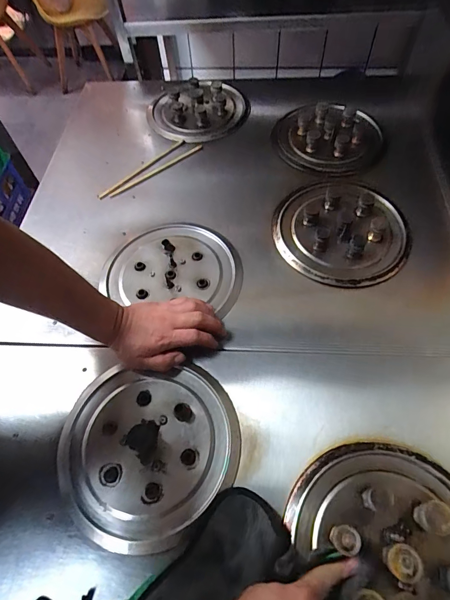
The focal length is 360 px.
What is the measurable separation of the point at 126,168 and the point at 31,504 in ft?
1.939

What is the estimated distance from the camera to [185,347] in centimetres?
49.8

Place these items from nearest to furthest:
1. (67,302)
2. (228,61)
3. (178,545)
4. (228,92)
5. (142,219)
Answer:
(178,545), (67,302), (142,219), (228,92), (228,61)

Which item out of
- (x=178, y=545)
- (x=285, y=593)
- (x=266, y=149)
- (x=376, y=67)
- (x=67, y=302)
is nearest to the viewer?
(x=285, y=593)

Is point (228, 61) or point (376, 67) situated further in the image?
point (228, 61)

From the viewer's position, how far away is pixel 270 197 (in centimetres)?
68.9

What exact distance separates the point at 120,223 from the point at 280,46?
0.787m

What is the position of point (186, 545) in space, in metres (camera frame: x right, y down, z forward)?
(-0.042, 0.265, 0.391)

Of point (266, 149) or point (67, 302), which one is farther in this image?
point (266, 149)

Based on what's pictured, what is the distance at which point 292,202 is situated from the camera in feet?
2.189

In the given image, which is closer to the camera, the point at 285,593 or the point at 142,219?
the point at 285,593

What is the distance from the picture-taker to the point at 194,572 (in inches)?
14.74

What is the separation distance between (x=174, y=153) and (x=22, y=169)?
1526mm

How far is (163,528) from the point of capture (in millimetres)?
404

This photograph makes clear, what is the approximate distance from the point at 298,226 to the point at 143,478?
450mm

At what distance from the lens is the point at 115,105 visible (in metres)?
0.850

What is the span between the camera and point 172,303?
520 mm

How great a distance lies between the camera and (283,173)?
0.708 m

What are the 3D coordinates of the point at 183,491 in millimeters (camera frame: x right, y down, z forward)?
(-49, 223, 422)

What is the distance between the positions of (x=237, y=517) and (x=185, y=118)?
756 millimetres

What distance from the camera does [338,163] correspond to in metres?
0.717

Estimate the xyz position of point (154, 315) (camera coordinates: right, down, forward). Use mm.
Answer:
(-98, 21, 504)

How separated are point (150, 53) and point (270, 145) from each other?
2.711 ft
